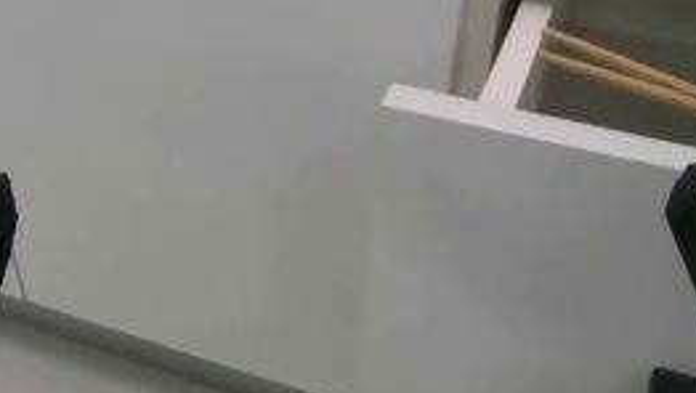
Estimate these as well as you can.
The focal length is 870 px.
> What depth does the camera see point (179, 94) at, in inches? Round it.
24 in
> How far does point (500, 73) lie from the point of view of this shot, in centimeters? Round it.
45 cm
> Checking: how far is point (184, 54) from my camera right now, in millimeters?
583 mm
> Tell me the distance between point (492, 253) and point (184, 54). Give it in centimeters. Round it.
31 cm
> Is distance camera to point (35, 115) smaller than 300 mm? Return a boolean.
false
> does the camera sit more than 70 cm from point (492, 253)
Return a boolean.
false
